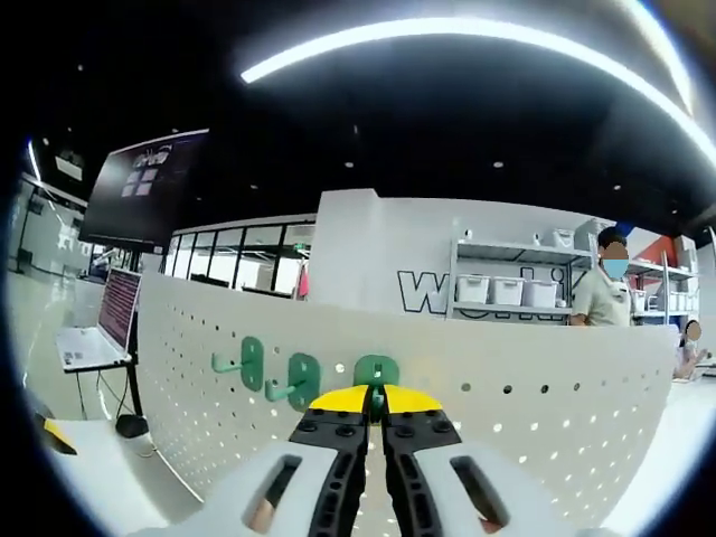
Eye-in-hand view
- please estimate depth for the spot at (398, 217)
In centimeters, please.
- About 282.1 centimeters
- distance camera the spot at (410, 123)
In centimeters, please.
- About 192.5 centimeters
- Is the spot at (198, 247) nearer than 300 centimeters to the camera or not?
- No
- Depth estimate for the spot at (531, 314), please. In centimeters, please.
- About 212.4 centimeters
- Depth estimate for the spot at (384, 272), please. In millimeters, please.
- About 2723 millimeters
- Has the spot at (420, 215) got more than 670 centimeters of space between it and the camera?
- No
